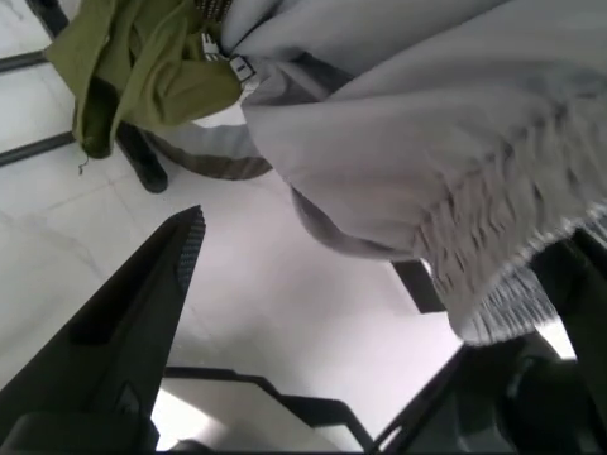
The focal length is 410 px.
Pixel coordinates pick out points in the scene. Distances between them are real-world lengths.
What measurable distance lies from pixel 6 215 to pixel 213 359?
0.395 m

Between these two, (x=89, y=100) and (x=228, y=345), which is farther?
(x=228, y=345)

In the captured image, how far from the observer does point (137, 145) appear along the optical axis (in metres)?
0.735

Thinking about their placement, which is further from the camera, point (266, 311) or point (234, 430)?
point (266, 311)

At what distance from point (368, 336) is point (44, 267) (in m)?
0.602

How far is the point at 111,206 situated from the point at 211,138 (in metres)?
0.273

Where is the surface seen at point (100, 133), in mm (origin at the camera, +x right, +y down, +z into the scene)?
(-195, -91, 409)

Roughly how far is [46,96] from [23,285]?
316mm

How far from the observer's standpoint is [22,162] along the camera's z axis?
2.222ft

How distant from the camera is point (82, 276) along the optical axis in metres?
0.675

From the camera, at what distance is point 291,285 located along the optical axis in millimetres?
819

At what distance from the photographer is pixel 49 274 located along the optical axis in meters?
0.657

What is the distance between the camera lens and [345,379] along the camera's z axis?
2.678 feet

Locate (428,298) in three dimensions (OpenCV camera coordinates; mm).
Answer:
(275, 157, 881)

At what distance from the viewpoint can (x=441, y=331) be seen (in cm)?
94.3

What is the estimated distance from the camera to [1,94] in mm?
687

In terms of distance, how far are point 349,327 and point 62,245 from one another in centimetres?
54.2

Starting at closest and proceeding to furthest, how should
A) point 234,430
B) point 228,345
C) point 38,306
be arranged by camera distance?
point 234,430
point 38,306
point 228,345

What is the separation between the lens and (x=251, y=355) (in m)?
0.754

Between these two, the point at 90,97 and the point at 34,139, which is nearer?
the point at 90,97

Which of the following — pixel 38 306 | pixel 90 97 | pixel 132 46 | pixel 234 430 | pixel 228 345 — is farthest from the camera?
pixel 228 345

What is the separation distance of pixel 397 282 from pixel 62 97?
0.742 meters

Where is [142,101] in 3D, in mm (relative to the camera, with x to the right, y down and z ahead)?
(-133, -104, 349)
